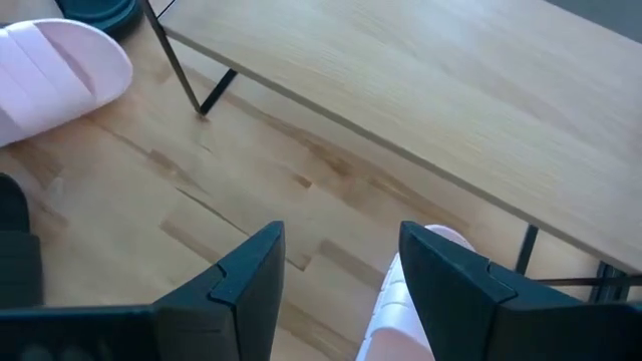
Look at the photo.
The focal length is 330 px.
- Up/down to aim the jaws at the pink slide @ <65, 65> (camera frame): up
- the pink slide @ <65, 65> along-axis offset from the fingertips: 25.5 cm
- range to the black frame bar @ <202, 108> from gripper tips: 33.8 cm
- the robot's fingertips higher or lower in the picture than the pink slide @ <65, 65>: lower
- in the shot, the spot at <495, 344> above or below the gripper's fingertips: below
